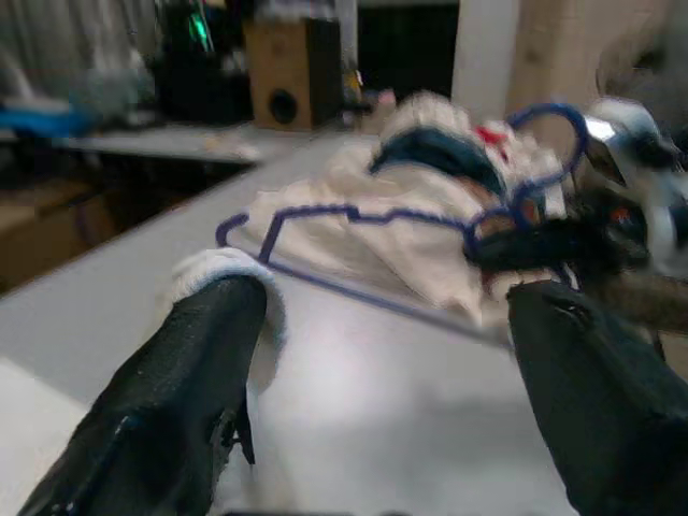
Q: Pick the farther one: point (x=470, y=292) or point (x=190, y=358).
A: Point (x=470, y=292).
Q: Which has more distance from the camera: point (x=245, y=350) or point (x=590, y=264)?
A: Point (x=590, y=264).
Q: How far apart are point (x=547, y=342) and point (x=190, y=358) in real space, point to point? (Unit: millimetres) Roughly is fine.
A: 63 mm.
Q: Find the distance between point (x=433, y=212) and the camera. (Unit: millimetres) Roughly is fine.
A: 572 mm.
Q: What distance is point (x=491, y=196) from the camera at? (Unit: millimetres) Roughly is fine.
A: 623 mm.
